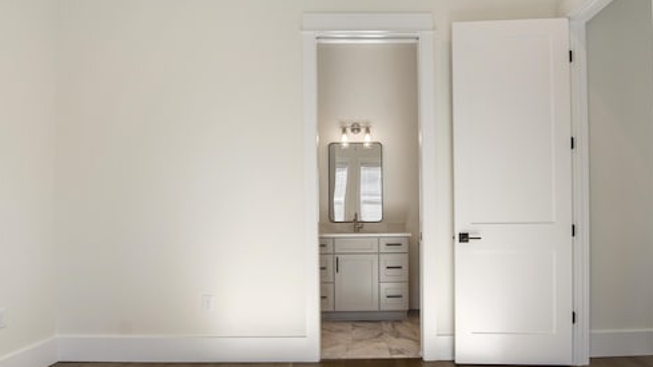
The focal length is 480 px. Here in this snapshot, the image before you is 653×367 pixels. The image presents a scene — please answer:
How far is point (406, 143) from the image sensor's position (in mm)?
5495

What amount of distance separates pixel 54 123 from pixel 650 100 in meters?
4.27

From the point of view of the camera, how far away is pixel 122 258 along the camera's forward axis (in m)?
3.54

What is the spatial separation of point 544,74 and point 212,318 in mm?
2856

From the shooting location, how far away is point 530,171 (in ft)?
10.4

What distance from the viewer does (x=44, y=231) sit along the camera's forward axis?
3472mm

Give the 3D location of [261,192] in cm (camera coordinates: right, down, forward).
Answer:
(-46, 7, 349)

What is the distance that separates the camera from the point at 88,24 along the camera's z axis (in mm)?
3642

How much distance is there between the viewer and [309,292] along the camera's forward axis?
134 inches

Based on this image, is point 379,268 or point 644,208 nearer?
point 644,208

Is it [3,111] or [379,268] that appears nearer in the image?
[3,111]

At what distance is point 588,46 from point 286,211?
8.04 ft

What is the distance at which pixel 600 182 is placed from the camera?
130 inches

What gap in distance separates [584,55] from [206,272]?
120 inches

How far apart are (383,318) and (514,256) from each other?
6.73 feet

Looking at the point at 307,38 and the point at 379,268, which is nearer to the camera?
the point at 307,38

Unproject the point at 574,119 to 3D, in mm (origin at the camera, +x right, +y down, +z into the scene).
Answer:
(1690, -436, 3200)

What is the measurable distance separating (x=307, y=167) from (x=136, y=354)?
5.90 feet

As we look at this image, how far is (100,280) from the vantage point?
354 cm

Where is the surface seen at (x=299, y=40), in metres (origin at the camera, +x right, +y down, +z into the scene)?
(-0.19, -1.02, 3.52)

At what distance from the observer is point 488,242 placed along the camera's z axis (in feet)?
10.5
